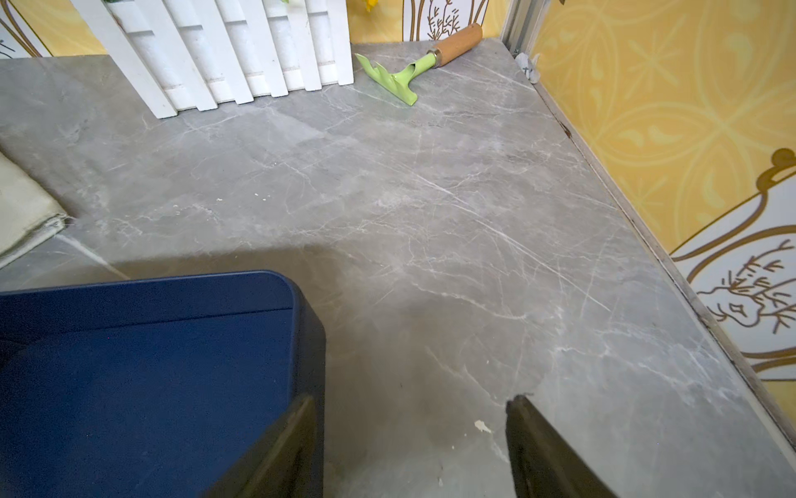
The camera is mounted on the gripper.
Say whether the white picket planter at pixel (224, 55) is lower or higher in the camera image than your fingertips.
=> higher
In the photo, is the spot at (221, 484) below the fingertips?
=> yes
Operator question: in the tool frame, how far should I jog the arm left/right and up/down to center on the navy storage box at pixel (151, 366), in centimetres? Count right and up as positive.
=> -15.5, -4.8
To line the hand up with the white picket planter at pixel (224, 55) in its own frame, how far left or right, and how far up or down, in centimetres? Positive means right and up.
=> -17.0, 12.3
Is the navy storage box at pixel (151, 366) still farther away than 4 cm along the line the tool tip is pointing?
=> yes
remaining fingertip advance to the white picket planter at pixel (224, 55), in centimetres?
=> 24.6
